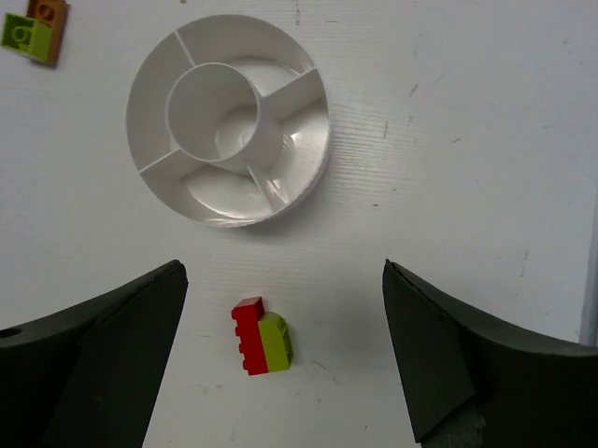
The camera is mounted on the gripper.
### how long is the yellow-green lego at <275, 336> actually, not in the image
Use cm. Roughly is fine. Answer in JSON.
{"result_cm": 5}

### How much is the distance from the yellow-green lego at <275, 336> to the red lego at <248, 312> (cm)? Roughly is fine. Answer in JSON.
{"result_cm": 3}

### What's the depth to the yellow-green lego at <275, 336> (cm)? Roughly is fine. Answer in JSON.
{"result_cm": 32}

